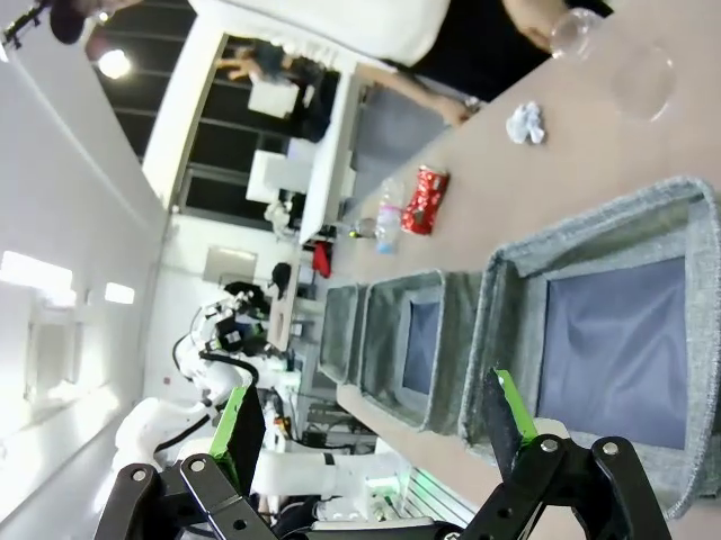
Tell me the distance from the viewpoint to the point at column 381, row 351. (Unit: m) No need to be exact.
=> 0.77 meters.
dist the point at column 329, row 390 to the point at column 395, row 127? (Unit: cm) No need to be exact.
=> 262 centimeters.
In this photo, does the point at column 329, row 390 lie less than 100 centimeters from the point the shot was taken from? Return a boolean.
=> False
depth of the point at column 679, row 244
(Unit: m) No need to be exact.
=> 0.26 meters.
